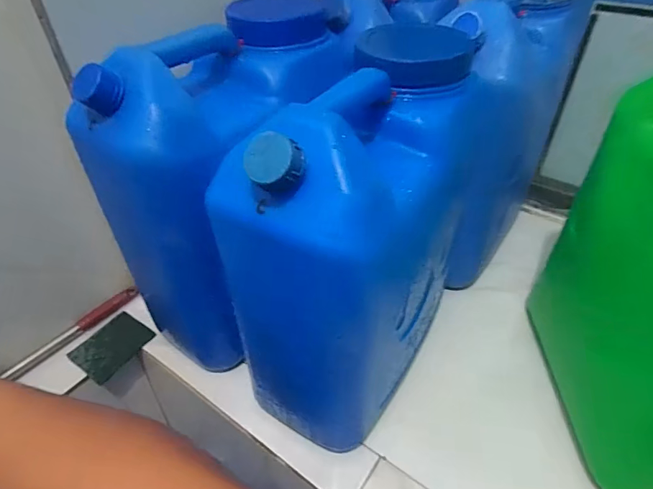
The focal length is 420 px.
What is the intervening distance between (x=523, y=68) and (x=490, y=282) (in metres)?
0.36

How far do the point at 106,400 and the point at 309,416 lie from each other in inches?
13.75

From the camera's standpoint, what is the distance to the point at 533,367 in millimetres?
687

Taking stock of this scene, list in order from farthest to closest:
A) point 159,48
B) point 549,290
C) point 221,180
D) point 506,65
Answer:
1. point 549,290
2. point 506,65
3. point 159,48
4. point 221,180

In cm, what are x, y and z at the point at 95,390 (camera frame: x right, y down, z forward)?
(-34.3, 21.7, 62.6)

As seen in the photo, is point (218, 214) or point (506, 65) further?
point (506, 65)

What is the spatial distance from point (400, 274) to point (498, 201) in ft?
1.01

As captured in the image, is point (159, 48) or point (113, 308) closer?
point (159, 48)

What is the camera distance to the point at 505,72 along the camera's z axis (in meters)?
0.50

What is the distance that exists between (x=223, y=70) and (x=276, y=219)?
0.22 meters

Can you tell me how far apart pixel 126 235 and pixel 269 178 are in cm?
29.4

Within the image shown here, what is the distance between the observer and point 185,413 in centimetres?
77.5

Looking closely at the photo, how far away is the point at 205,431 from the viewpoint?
0.78 metres

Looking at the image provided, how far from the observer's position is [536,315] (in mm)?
639

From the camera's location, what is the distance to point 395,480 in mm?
497

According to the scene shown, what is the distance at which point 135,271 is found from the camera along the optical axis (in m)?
0.55

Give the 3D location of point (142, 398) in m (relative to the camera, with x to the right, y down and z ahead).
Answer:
(-0.313, 0.263, 0.720)

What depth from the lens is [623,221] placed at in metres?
0.42

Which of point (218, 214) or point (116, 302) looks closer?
point (218, 214)

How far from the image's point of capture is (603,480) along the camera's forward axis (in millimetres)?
480

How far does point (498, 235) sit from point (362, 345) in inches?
16.20

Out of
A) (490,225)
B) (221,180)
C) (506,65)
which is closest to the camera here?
(221,180)

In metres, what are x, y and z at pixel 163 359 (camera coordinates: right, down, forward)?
(-0.253, 0.178, 0.656)
